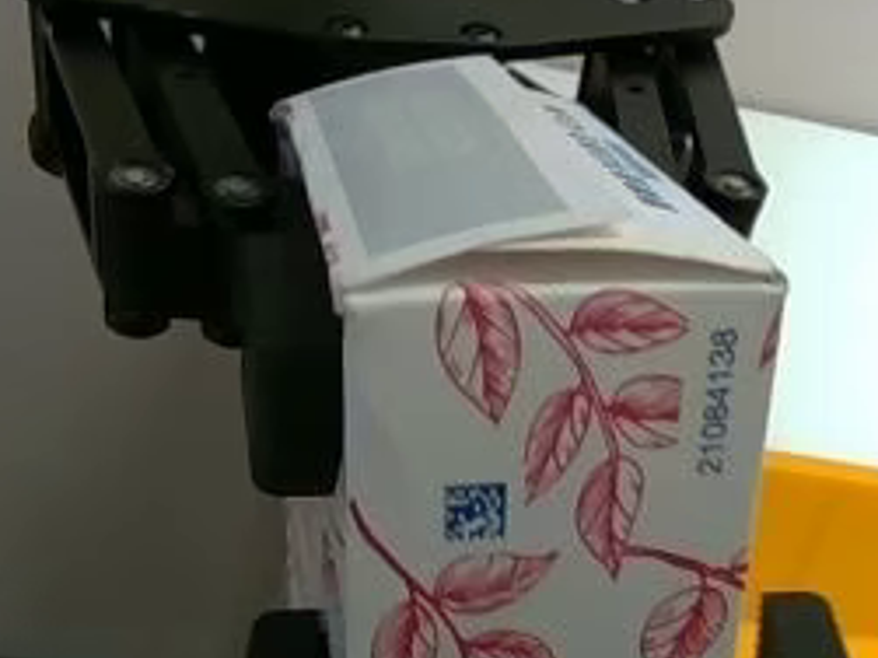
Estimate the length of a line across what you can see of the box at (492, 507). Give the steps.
Physical size ≈ 3.8 cm
Edge pixels: (334, 518), (756, 489)
Apparent size = √((756 - 334)² + (518 - 489)²) = 423 px
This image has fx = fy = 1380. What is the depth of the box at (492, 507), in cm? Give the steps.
Depth = focal length · physical size / apparent size = 1380 · 3.8 / 423 = 12.4 cm
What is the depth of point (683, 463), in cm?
12.2
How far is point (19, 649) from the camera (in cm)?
117.7
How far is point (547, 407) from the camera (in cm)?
11.8
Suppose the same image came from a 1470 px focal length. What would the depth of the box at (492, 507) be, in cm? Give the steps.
Depth = focal length · physical size / apparent size = 1470 · 3.8 / 423 = 13.2 cm
